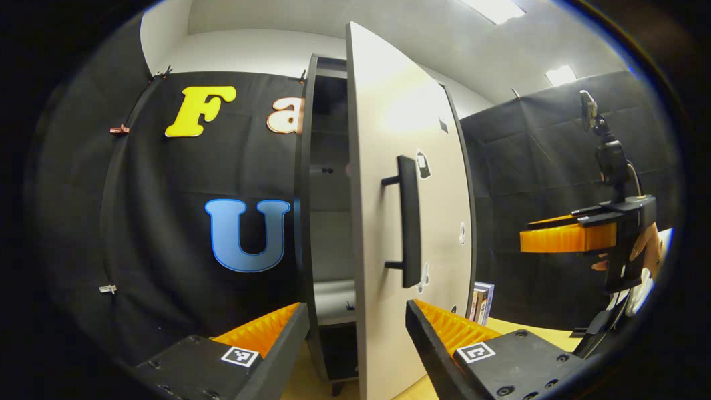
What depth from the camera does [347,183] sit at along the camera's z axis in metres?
0.659

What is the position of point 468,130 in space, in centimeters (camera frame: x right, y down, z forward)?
(77.7, -54.1, 124.6)

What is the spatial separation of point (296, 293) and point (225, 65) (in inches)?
50.28

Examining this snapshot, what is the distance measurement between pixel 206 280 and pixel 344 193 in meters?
0.617

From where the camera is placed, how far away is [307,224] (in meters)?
0.318

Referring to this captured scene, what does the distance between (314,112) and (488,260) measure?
1259 mm

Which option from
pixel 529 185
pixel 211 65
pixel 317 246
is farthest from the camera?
pixel 529 185

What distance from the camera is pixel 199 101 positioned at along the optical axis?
65.3cm

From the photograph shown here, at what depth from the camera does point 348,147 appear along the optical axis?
26.89 inches

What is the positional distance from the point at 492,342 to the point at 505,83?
207.9 cm

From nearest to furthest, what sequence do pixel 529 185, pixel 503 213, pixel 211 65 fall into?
pixel 211 65 → pixel 529 185 → pixel 503 213

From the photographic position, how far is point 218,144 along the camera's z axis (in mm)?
684

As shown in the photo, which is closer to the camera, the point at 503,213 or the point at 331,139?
the point at 331,139

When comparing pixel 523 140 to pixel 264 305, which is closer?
pixel 264 305

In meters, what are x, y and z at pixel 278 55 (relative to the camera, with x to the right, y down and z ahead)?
(-0.427, -0.922, 0.875)

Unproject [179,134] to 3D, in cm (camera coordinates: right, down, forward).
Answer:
(-70.2, -30.2, 60.0)

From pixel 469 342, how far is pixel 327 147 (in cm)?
66.7

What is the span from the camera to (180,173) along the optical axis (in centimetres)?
59.6

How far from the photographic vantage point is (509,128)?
3.228 feet

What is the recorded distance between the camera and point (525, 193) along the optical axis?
0.913 meters

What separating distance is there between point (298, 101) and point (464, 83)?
57.20 inches

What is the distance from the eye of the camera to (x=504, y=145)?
102.8 cm

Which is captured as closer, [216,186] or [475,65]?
[216,186]
